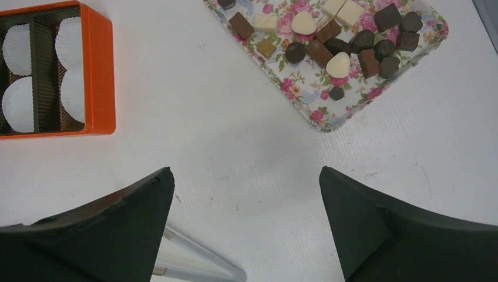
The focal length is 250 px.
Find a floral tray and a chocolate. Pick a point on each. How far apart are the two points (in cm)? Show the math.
Floral tray: at (303, 80), depth ≈ 36.7 cm
Chocolate: at (242, 27), depth ≈ 36.7 cm
Offset across the image ≈ 11.7 cm
Depth offset = 36.7 − 36.7 = 0.0 cm
Total distance = √(offset across the image² + depth offset²) = √(11.7² + 0.0²) = 11.7 cm
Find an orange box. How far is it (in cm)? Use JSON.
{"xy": [52, 126], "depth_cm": 42.1}
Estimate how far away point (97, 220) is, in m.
0.08
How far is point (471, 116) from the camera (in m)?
0.33
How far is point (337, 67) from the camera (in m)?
0.34
